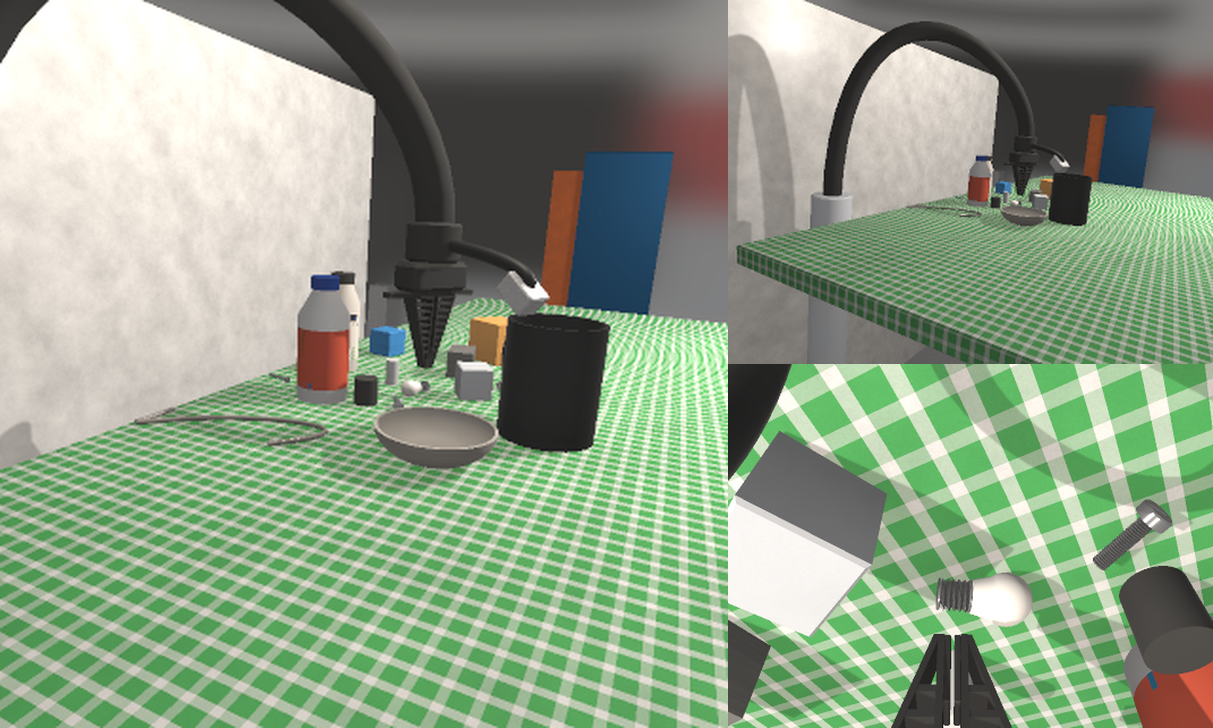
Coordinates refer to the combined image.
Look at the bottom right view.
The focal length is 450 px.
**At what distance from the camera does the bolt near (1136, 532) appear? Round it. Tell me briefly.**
Estimated at 15 cm.

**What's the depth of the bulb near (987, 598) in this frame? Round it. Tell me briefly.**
Depth: 15 cm.

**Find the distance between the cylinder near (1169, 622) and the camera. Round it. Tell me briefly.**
About 15 cm.

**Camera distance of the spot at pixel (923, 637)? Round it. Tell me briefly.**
Depth: 19 cm.

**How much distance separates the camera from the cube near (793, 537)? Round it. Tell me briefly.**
The cube near (793, 537) sits about 11 cm away.

